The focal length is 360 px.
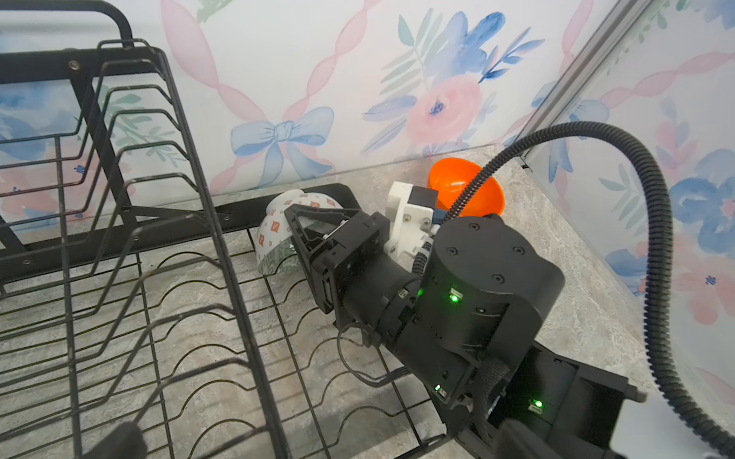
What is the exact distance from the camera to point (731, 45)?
53.0cm

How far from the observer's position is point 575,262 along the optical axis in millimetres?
608

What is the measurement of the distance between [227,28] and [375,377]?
0.365 m

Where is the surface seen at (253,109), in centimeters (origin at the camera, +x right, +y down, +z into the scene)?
(-14.1, -13.5, 42.6)

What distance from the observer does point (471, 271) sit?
0.640ft

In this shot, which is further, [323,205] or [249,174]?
[249,174]

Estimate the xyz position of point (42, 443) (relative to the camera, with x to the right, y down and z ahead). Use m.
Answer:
(-0.271, 0.167, 0.266)

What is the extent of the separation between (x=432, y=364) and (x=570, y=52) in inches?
23.52

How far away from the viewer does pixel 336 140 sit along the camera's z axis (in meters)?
0.535

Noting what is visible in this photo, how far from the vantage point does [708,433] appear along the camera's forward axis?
0.578 ft

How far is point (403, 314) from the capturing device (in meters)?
0.269

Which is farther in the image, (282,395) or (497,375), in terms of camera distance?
(282,395)

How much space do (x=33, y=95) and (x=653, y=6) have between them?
2.584 feet

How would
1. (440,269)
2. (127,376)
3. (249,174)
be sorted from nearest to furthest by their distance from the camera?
(440,269) → (127,376) → (249,174)

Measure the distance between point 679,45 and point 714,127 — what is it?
0.116 metres

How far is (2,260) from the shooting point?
28.5 centimetres

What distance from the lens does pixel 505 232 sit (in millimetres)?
219

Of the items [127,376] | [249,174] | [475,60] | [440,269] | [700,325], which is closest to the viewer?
[440,269]

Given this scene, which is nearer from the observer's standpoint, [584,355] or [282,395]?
[282,395]

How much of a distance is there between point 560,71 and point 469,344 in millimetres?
607

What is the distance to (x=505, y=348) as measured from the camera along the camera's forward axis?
0.674 feet

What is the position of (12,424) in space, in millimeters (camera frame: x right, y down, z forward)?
(-298, 153, 264)

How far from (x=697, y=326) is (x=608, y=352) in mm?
189
